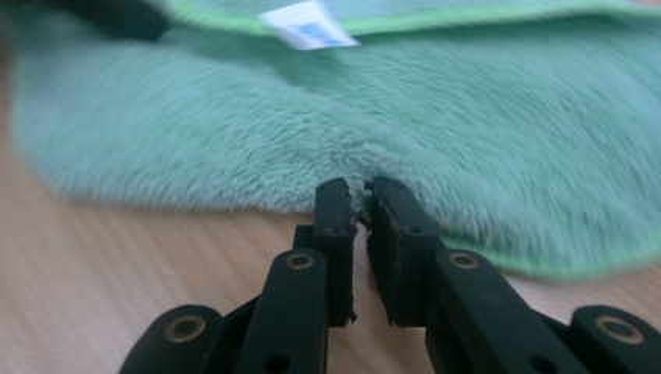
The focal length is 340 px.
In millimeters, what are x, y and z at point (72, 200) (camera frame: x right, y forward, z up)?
(-89, 116, -5)

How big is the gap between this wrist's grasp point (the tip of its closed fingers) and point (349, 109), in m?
0.033

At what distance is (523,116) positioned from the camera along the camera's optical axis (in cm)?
11.1

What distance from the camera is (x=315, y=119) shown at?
0.364ft

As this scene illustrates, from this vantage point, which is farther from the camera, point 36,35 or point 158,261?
point 36,35

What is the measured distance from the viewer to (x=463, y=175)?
0.100m

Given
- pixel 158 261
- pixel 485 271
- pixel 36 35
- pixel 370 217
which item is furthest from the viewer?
pixel 36 35

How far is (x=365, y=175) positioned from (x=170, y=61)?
0.091m

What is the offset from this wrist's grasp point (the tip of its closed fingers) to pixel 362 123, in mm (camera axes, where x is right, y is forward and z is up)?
(2, -1, 27)

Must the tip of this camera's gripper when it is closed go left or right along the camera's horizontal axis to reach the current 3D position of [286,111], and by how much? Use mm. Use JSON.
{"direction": "left", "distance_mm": 24}

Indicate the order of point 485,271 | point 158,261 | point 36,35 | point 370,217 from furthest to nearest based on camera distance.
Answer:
point 36,35, point 158,261, point 370,217, point 485,271

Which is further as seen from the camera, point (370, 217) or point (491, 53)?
point (491, 53)

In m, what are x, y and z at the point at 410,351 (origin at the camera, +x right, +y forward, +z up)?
(0.024, 0.099, -0.048)

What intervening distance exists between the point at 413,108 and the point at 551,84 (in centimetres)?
4.8

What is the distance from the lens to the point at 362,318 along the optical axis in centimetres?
10.3

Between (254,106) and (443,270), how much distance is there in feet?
0.272

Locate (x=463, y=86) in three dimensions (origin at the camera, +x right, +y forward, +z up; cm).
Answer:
(4.7, 11.9, 3.5)

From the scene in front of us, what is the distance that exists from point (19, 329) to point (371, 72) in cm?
14.9

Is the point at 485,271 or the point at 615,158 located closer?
the point at 485,271

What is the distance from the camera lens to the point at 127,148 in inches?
4.45

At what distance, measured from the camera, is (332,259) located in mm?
74

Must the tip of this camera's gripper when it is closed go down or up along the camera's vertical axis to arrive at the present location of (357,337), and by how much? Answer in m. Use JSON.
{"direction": "down", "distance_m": 0.039}

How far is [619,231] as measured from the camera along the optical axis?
0.093 meters

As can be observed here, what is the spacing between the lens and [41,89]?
134mm

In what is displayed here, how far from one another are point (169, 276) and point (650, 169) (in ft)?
0.501

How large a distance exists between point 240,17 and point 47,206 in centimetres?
10.4

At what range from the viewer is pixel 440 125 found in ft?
0.366
